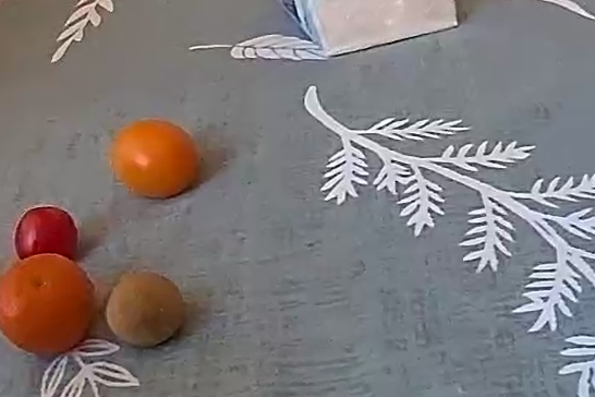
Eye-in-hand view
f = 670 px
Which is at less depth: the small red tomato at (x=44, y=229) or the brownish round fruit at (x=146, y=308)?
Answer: brownish round fruit
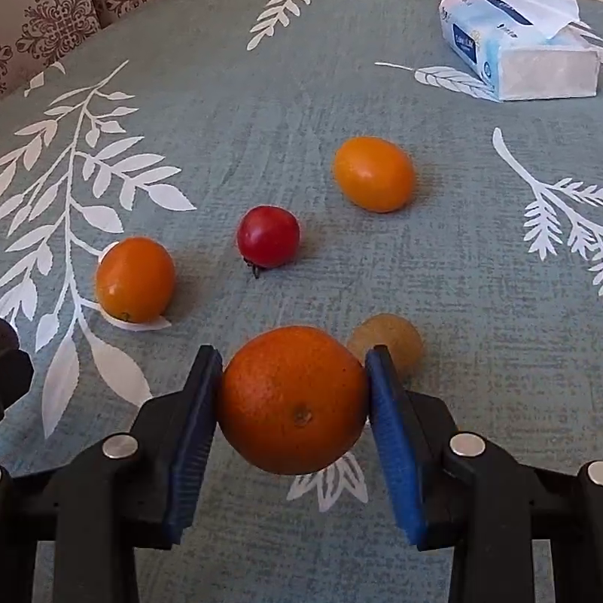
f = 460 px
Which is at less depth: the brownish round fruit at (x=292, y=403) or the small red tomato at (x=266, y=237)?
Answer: brownish round fruit
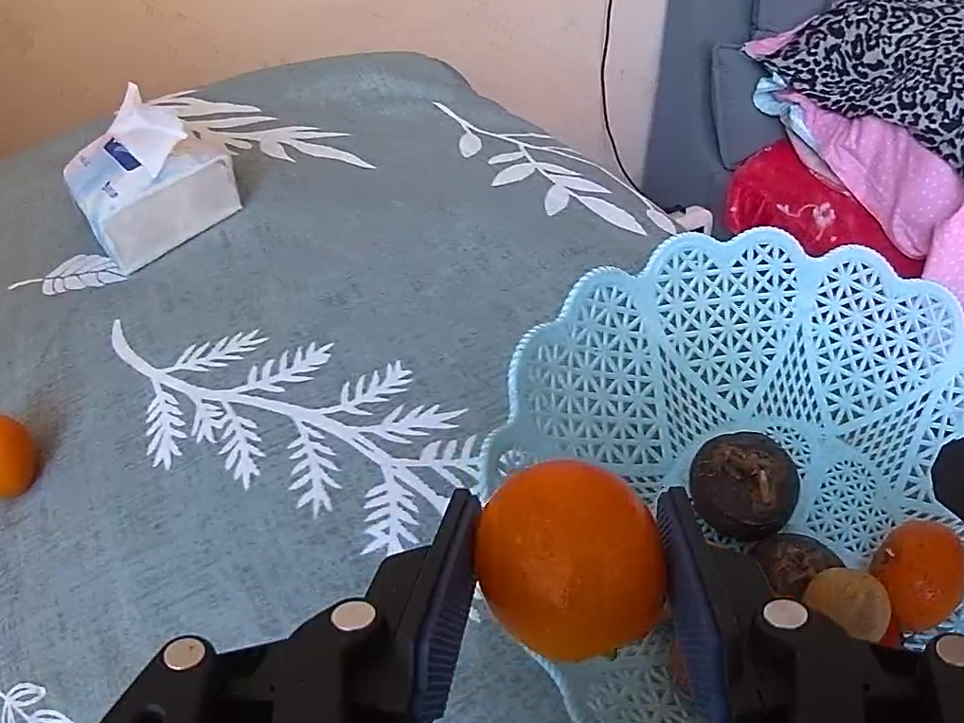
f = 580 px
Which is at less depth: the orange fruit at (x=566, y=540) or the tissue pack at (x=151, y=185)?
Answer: orange fruit
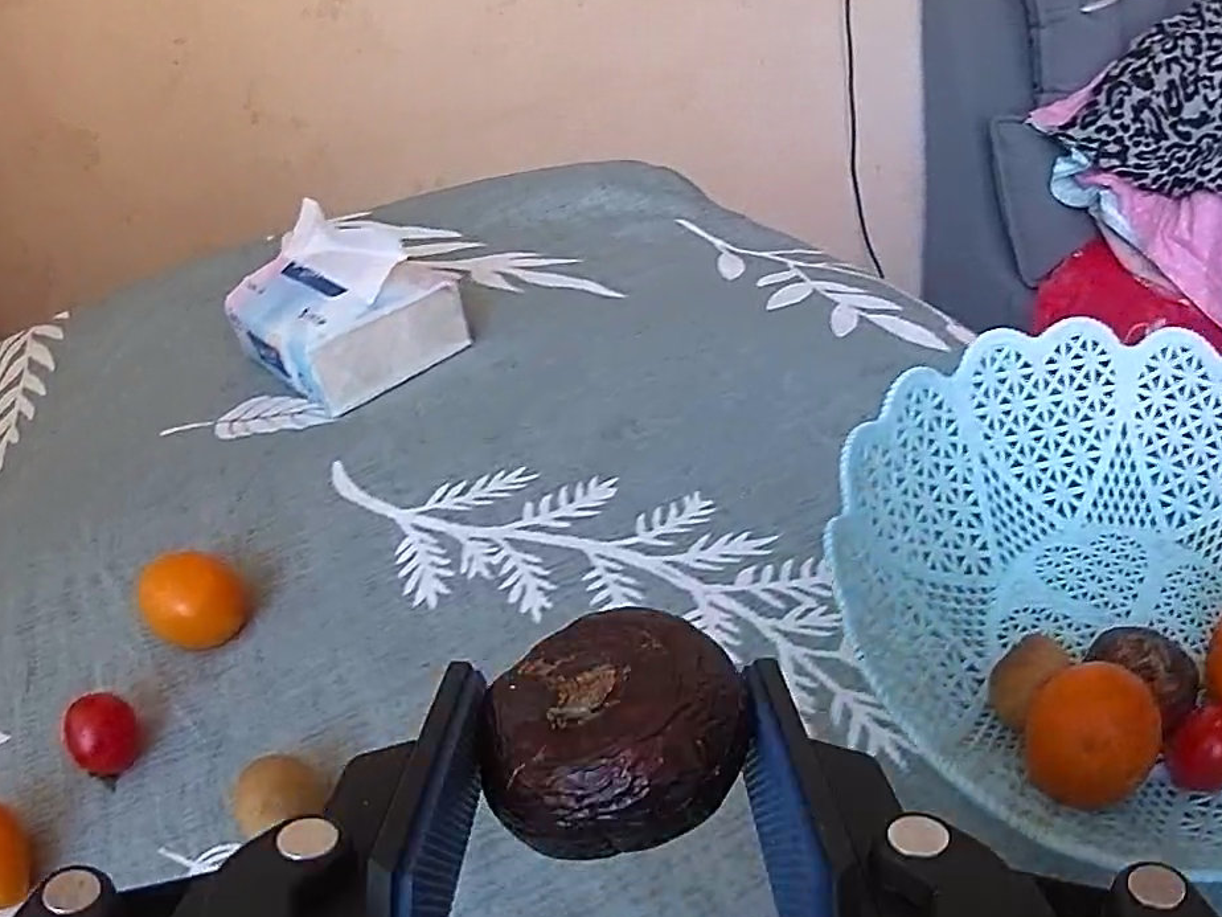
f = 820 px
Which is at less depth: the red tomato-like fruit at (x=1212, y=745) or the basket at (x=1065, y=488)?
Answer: red tomato-like fruit
